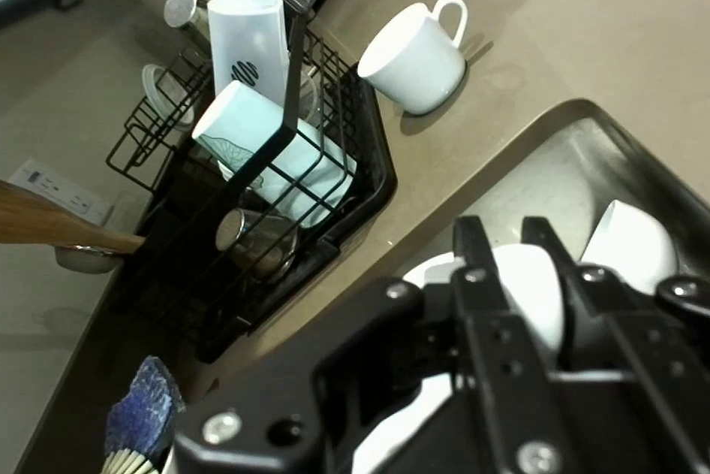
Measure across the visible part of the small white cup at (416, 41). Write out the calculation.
Actual size ≈ 9.2 cm
Edge pixels: (389, 22), (462, 76)
Size in the image = √((462 − 389)² + (76 − 22)²) = 91 px
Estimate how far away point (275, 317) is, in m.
0.519
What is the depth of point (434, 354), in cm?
12.3
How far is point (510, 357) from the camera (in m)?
0.093
